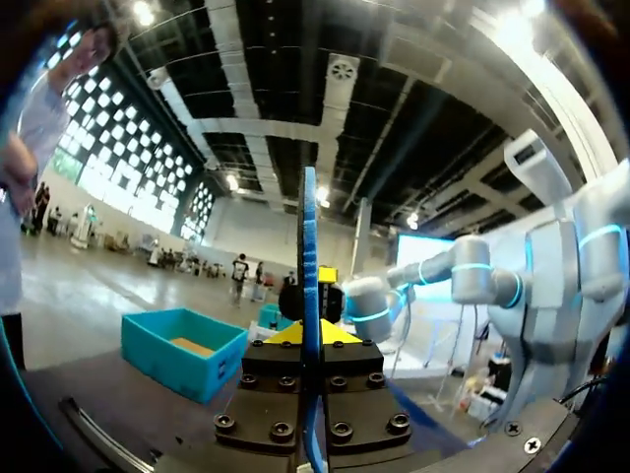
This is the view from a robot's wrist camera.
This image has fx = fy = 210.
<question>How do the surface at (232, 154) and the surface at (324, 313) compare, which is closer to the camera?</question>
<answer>surface at (324, 313)</answer>
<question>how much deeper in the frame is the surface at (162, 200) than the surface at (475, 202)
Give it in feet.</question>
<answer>2.9</answer>
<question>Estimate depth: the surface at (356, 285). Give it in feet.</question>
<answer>1.7</answer>
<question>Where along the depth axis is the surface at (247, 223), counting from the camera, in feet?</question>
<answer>25.2</answer>
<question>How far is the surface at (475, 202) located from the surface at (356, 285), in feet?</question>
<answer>23.7</answer>
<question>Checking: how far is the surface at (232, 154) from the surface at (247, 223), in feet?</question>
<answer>8.8</answer>
